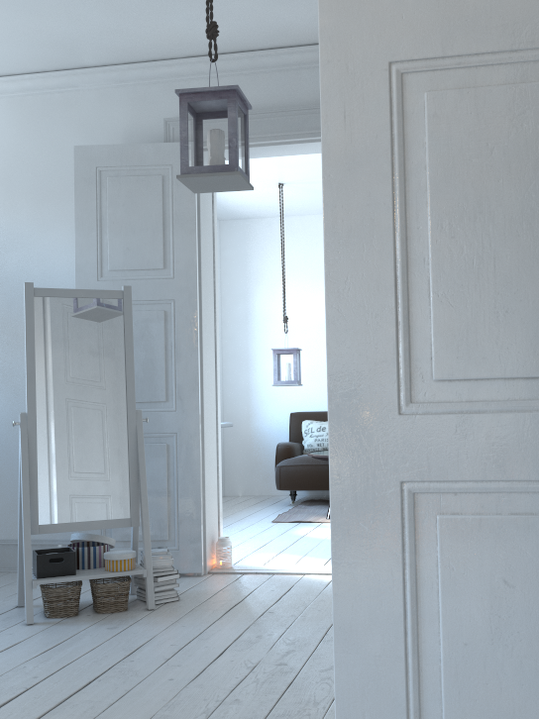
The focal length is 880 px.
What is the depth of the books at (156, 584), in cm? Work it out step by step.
Endpoints: (134, 583), (178, 577)
True span ≈ 21.0 cm
Span in the image = sqrt((178 - 134)^2 + (583 - 577)^2) = 44 px
Distance from the camera = focal length * true span / span in the image = 880 * 21.0 / 44 = 420.0 cm
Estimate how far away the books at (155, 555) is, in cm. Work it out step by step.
Endpoints: (138, 557), (170, 552)
True span ≈ 15.1 cm
Span in the image = sqrt((170 - 138)^2 + (557 - 552)^2) = 32 px
Distance from the camera = focal length * true span / span in the image = 880 * 15.1 / 32 = 415.2 cm
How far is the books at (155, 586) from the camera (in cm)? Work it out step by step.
Endpoints: (132, 586), (179, 586)
True span ≈ 21.9 cm
Span in the image = 179 - 132 = 47 px
Distance from the camera = focal length * true span / span in the image = 880 * 21.9 / 47 = 410.0 cm
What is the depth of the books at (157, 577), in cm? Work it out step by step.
Endpoints: (134, 581), (179, 575)
True span ≈ 21.4 cm
Span in the image = sqrt((179 - 134)^2 + (581 - 575)^2) = 45 px
Distance from the camera = focal length * true span / span in the image = 880 * 21.4 / 45 = 418.5 cm
